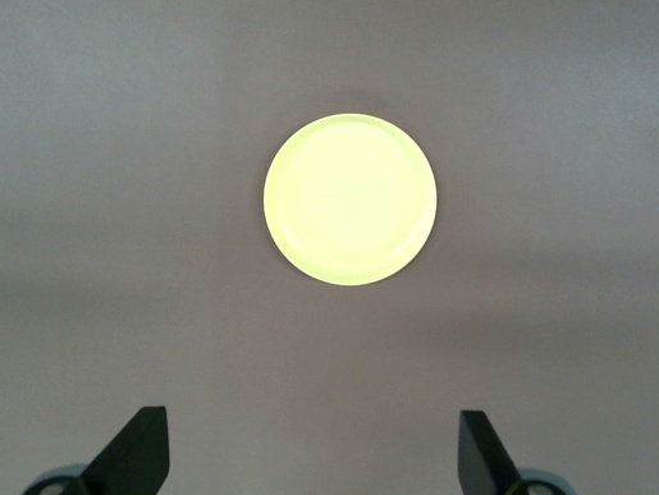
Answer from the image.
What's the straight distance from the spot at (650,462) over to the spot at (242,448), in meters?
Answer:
0.512 m
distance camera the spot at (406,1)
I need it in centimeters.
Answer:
50.3 cm
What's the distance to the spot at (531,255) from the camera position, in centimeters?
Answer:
55.5 cm
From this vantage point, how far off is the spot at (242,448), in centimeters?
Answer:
61.1 cm
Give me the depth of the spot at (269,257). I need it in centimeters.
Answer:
56.1 cm
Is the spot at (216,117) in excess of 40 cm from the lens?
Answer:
yep
